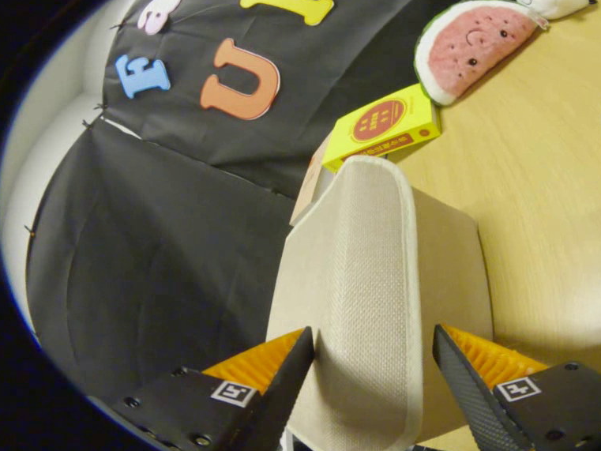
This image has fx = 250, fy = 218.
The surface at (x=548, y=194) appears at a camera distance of 6.3in.
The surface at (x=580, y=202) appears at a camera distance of 4.7in.
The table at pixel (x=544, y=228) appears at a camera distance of 6.1in.
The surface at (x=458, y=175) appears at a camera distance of 12.1in.
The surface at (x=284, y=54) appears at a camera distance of 23.8in.
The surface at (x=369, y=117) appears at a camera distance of 19.3in.
